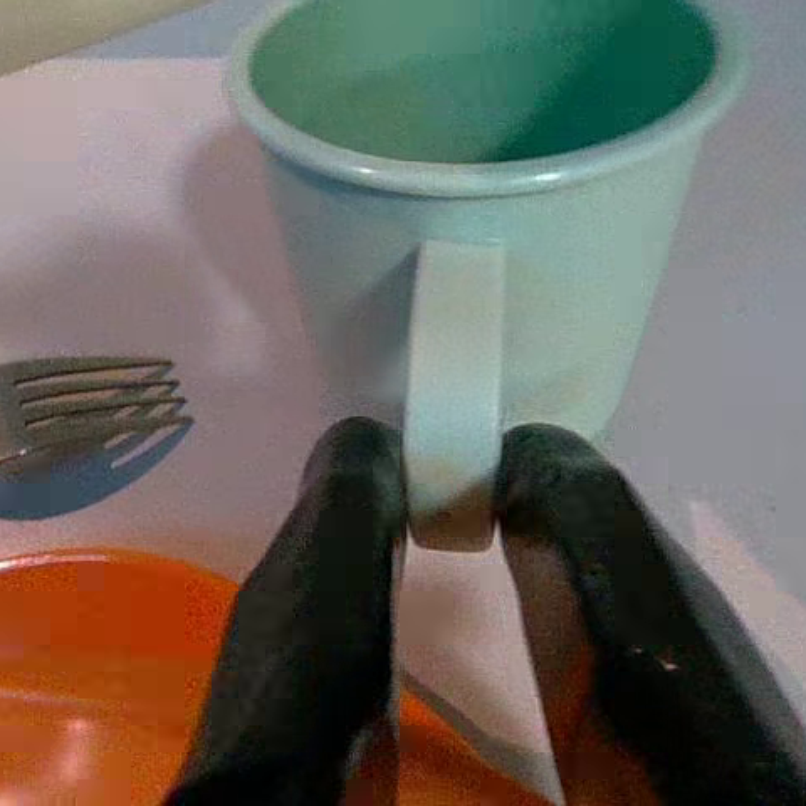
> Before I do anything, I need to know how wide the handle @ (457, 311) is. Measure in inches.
0.4 in.
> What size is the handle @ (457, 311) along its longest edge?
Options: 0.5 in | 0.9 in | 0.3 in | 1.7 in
1.7 in
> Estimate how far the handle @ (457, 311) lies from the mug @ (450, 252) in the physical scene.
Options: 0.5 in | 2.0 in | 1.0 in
0.5 in
